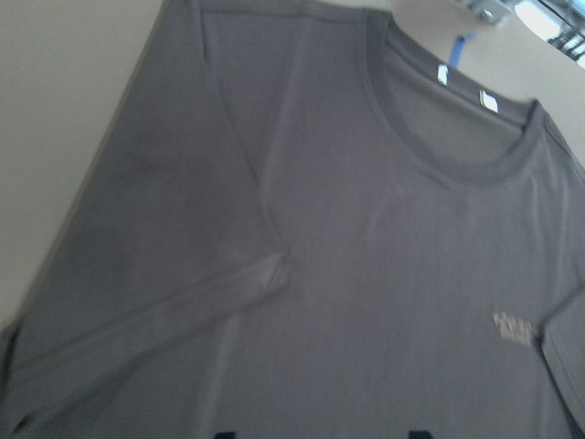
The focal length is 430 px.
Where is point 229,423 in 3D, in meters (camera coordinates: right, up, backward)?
(-0.037, -0.118, -0.248)

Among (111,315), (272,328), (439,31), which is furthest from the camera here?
(439,31)

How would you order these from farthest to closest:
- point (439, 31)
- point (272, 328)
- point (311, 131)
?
1. point (439, 31)
2. point (311, 131)
3. point (272, 328)

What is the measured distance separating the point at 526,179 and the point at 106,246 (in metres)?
0.347

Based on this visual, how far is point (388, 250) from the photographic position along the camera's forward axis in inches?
12.22

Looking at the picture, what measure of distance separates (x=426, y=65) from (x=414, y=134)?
0.207 ft

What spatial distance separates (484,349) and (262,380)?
7.30 inches

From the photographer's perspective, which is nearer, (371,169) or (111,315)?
(111,315)

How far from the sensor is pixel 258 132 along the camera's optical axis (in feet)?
0.919

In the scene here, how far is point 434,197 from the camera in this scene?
33.4 centimetres

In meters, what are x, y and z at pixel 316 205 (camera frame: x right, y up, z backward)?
(0.016, 0.011, -0.291)

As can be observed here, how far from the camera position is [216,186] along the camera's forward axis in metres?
0.264

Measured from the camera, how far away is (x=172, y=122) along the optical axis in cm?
25.8

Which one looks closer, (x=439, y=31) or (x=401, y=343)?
(x=401, y=343)

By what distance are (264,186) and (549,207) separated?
277 millimetres

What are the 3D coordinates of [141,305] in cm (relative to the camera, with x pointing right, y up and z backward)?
(-8.5, -4.7, -23.8)

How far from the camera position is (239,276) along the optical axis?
0.262 metres

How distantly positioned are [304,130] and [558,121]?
0.906 feet

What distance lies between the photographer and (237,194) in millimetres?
268

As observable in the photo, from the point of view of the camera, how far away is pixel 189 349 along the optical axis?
24.5cm

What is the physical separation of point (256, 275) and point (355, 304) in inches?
2.94

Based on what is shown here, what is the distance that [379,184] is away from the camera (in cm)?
31.4

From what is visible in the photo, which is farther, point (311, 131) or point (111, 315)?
point (311, 131)
